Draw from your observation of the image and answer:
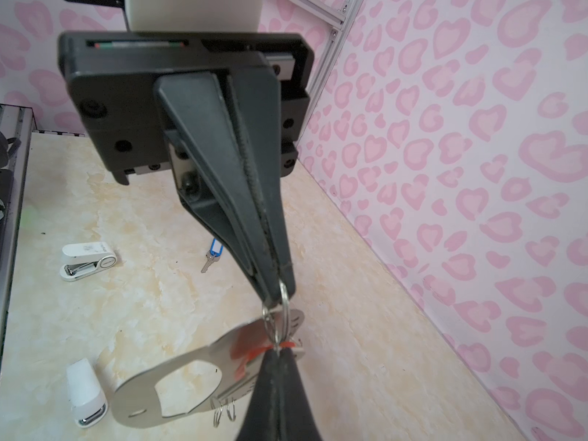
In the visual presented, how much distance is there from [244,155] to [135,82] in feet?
0.14

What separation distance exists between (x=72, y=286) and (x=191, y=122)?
1.247 ft

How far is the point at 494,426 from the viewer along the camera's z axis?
1.559ft

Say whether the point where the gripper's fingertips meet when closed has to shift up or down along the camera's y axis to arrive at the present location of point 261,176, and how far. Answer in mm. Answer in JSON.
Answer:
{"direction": "up", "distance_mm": 65}

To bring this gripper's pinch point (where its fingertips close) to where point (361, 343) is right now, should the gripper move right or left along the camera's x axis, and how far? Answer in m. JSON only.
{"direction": "right", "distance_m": 0.132}

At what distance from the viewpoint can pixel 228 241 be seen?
105mm

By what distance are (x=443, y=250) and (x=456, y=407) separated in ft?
0.95

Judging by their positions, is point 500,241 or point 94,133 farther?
point 500,241

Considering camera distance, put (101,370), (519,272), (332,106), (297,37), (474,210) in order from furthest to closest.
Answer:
1. (332,106)
2. (474,210)
3. (519,272)
4. (101,370)
5. (297,37)

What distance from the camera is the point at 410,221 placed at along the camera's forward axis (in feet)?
2.15

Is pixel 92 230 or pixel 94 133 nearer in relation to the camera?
pixel 94 133

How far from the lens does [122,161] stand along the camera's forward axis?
0.11 m

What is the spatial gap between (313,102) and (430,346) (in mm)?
740

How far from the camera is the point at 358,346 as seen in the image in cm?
46.3

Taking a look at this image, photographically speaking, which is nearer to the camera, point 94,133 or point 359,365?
point 94,133

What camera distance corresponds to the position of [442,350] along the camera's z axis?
554 millimetres

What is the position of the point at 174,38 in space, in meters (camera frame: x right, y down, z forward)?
(-0.048, -0.068, 0.095)

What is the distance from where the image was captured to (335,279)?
557 mm

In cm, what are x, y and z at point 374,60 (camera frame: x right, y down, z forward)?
(22.2, -41.8, 70.6)

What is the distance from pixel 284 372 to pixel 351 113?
2.602ft

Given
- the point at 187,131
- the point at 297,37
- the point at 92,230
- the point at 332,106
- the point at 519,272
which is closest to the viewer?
the point at 187,131

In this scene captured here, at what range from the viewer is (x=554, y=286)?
47.5 cm

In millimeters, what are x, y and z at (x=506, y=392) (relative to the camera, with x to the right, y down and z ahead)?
(431, 328, 534)

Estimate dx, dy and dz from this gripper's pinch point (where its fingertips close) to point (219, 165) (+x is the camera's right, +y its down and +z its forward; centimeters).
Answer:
(-1.8, -6.8, -1.2)

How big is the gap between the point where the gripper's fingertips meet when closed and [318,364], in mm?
356

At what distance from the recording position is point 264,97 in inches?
3.65

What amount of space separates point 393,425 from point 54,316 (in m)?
0.50
